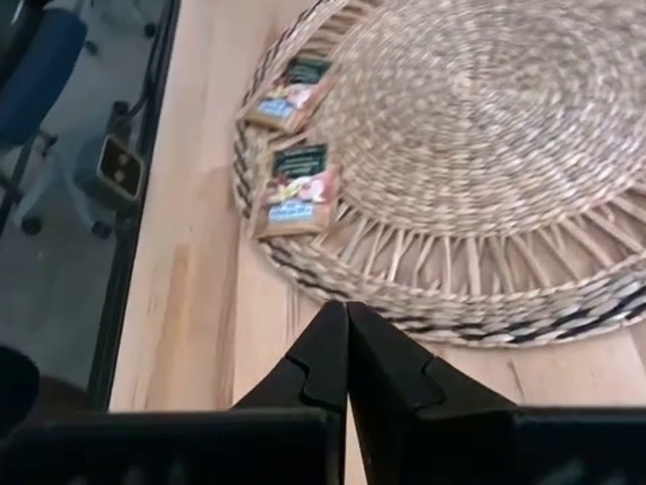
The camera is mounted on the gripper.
- camera to the spot at pixel 55,275 distance pls
Roughly is fine.
- ~63 inches
- Give me the depth of the spot at pixel 617,37. Roughly is fine.
- ~12 inches
- Which has the larger depth value, the spot at pixel 338,307 or the spot at pixel 194,264?
- The spot at pixel 194,264
- Is the spot at pixel 409,34 more distant from the camera than 8 inches? True or false?
- True
- The spot at pixel 50,173 and the spot at pixel 119,342: which one is nearer to the camera?
- The spot at pixel 119,342
